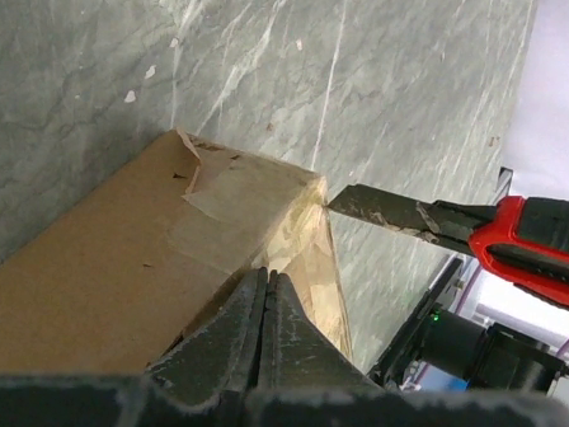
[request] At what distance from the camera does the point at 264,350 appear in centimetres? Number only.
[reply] 9.0
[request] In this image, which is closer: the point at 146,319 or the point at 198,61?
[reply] point at 146,319
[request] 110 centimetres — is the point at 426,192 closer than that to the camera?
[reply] yes
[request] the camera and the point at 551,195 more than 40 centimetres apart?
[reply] yes
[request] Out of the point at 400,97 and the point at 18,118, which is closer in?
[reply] point at 18,118
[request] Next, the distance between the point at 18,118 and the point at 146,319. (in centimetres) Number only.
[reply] 6.5
